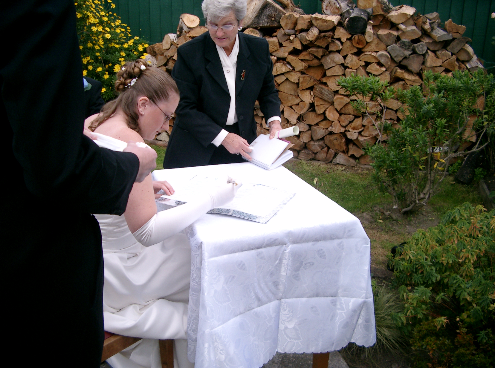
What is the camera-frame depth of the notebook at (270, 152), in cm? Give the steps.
Edges: (248, 154), (292, 154)
Physical span parallel to the image plane ≈ 21.1 cm
Apparent span = 292 - 248 = 44 px
Focal length ≈ 530 px
Depth = focal length × physical span / apparent span = 530 × 21.1 / 44 = 254.2 cm
